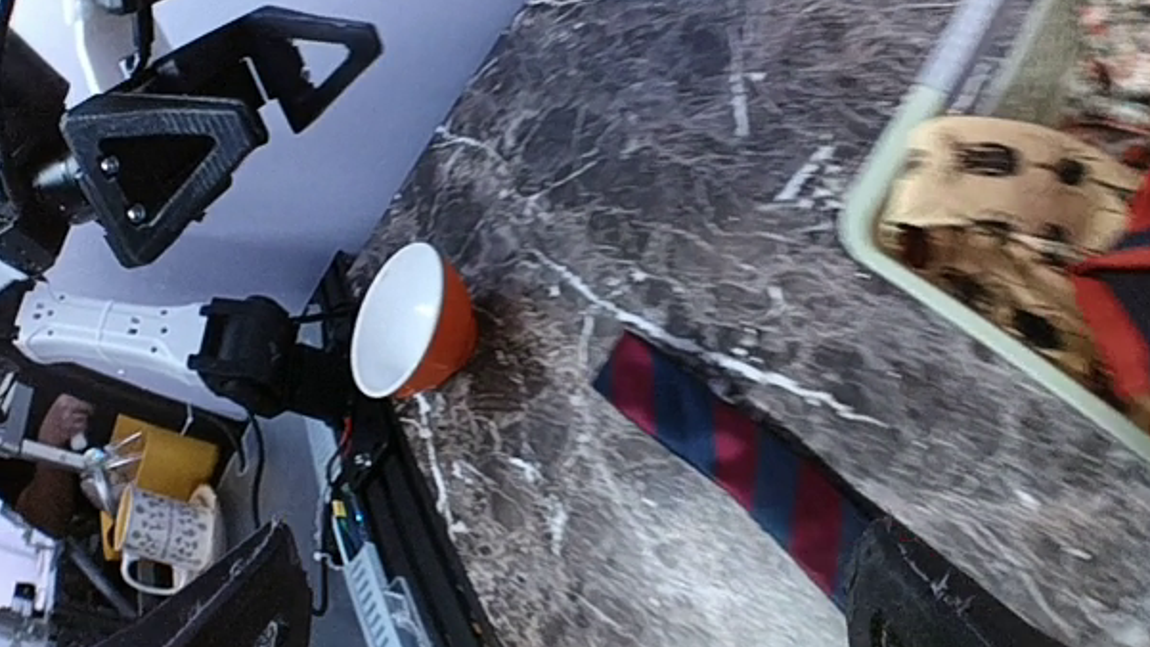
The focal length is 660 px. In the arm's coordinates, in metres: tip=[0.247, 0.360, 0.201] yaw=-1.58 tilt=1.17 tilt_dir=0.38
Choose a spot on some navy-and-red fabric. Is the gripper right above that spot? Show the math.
Navy-and-red fabric: at (781, 485)
Spot straight below the gripper: (904, 567)
Error right in the image ≈ -0.045 m
Error up in the image ≈ 0.044 m
Image right, in the arm's axes = (cos(yaw), sin(yaw)) = (cos(-1.58), sin(-1.58)) = (-0.009, -1.000)
Image up, in the arm's axes = (-sin(yaw), cos(yaw)) = (1.000, -0.009)
Move = error right × image right + error up × image up = -0.045 × (-0.009, -1.000) + 0.044 × (1.000, -0.009) = (0.044, 0.045) m
Target = tip + move = (0.247, 0.360) + (0.044, 0.045) = (0.291, 0.405) m
Distance to move = √(0.044² + 0.045²) = 0.063 m
Lined up (within 0.02 m)? 0.063 ≥ 0.02, so no
